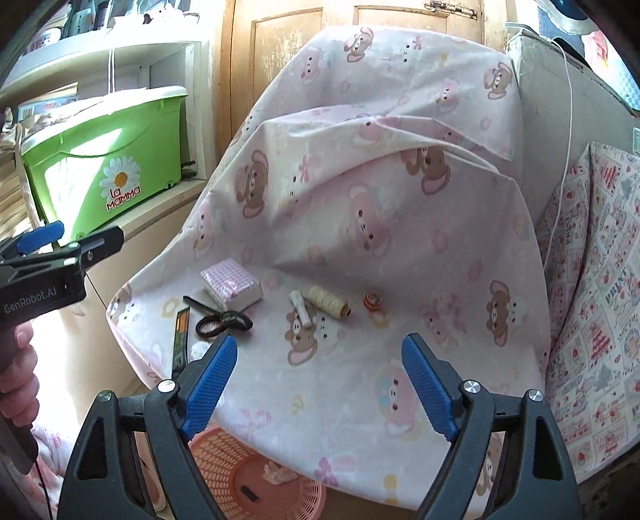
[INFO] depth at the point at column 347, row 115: 34.0 centimeters
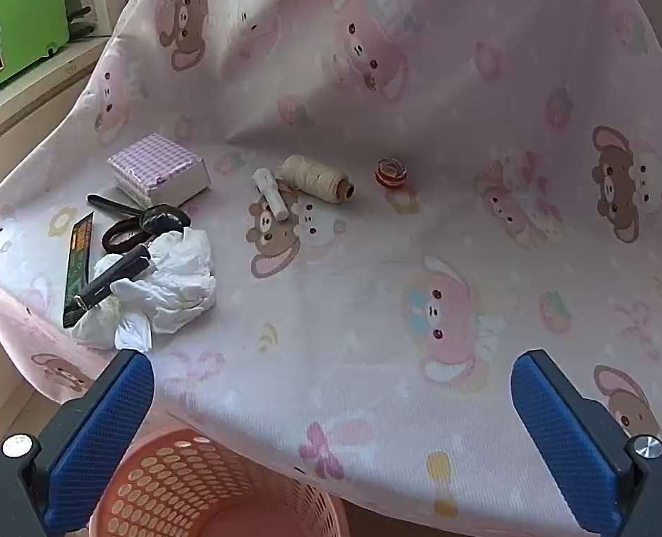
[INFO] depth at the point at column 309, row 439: 19.4 centimeters
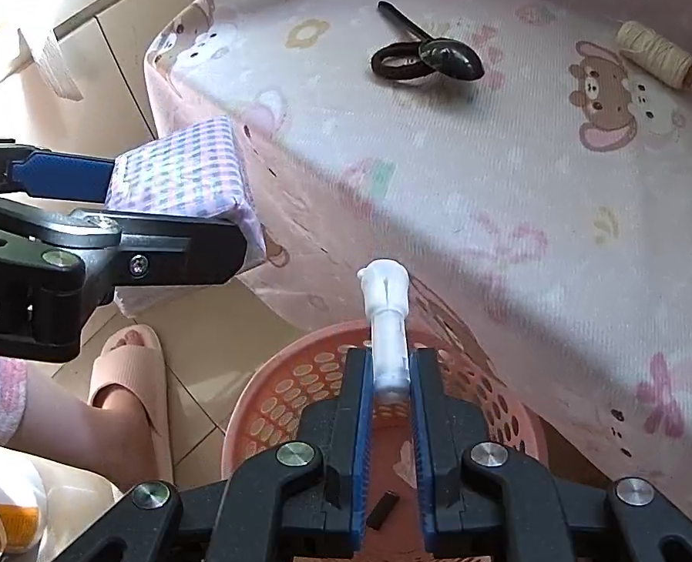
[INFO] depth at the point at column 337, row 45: 24.9 centimeters
